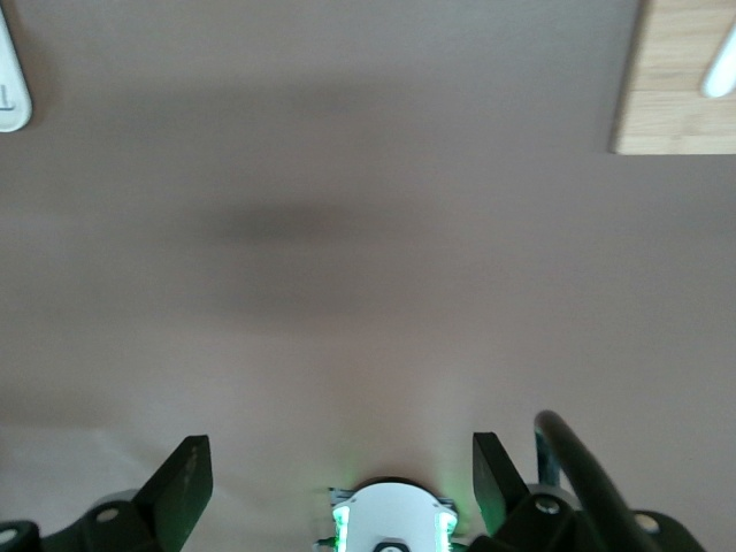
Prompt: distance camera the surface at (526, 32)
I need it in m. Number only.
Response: 0.378

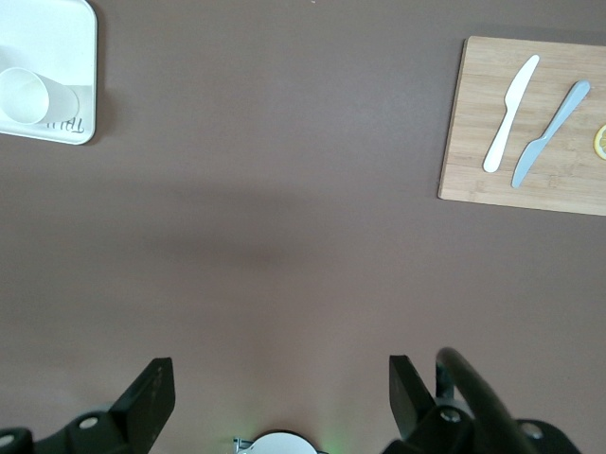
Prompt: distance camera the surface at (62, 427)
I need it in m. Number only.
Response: 0.727

